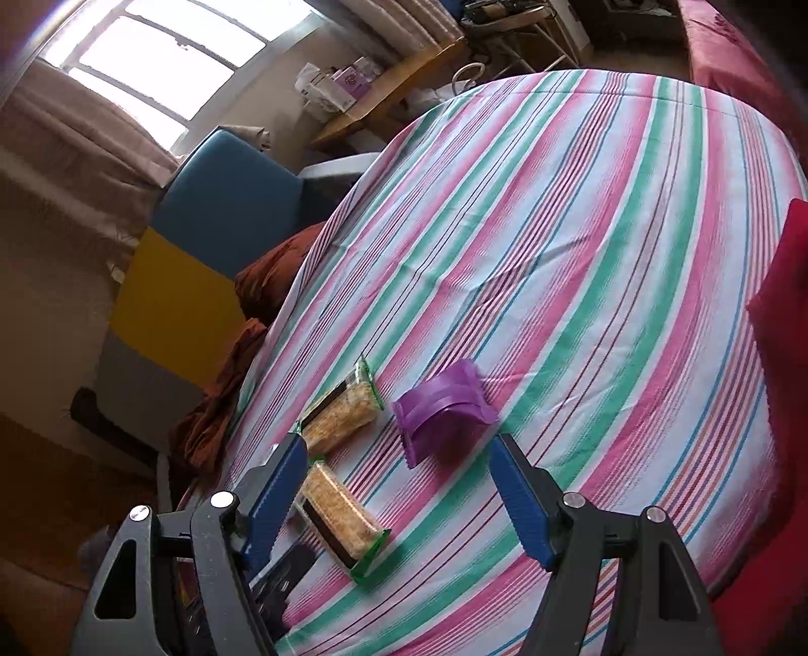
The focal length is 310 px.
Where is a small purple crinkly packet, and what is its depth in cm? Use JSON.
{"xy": [442, 419], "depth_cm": 17.7}
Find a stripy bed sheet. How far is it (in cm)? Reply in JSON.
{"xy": [581, 253], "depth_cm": 18.1}
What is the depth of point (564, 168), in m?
0.21
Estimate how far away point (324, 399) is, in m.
0.27
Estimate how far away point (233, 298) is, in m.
0.85
